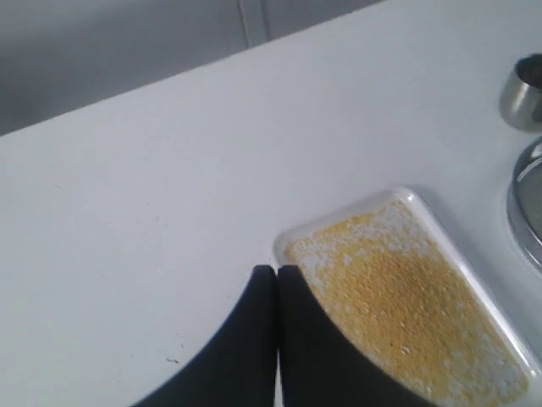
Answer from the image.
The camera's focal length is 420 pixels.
Which has more distance from the camera: pixel (352, 290) or pixel (539, 13)?
A. pixel (352, 290)
B. pixel (539, 13)
Answer:
B. pixel (539, 13)
Depth of pixel (15, 199) from the viewer?
A. 0.599 m
B. 1.309 m
Answer:
A. 0.599 m
Is the camera closer to pixel (296, 303) than to pixel (338, 370)?
A. Yes
B. No
Answer:
B. No
Depth estimate for pixel (408, 278), please.
A. 0.701 m
B. 0.291 m
C. 0.188 m
D. 0.452 m
Answer:
D. 0.452 m
How far is pixel (408, 278) to pixel (15, 199)?
A. 0.369 m
B. 0.174 m
C. 0.253 m
D. 0.538 m
Answer:
D. 0.538 m
Find the distance between pixel (389, 52) and the camera.
A. 0.687 m
B. 1.484 m
Answer:
A. 0.687 m
Please determine how far apart pixel (539, 13) and pixel (389, 52) are.
A. 0.263 m
B. 0.410 m
Answer:
A. 0.263 m
Say how far pixel (296, 303) is from pixel (338, 370).
A. 0.055 m
B. 0.025 m
Answer:
B. 0.025 m
